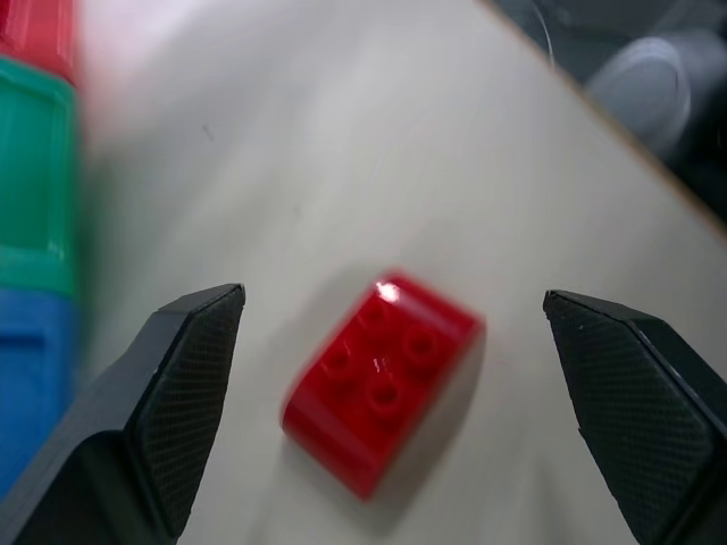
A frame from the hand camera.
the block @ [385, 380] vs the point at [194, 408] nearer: The point at [194, 408]
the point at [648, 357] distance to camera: 68 mm
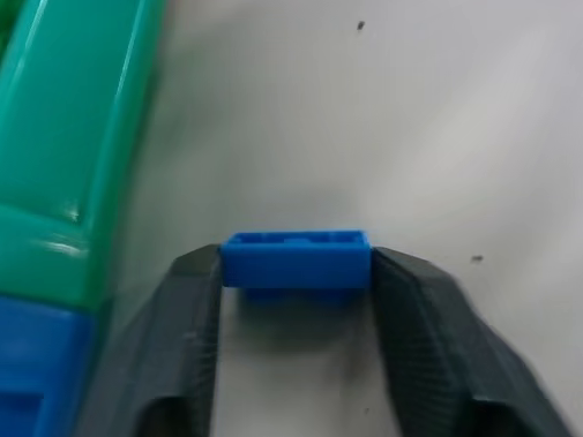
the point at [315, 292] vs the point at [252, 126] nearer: The point at [315, 292]
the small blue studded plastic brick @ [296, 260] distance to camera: 100 mm
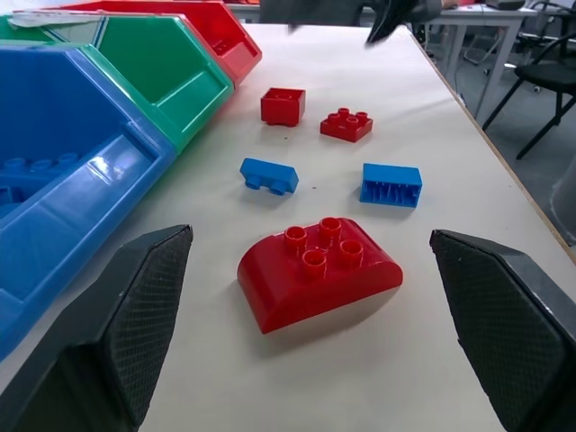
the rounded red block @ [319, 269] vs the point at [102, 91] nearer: The rounded red block @ [319, 269]
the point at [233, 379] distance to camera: 123 mm
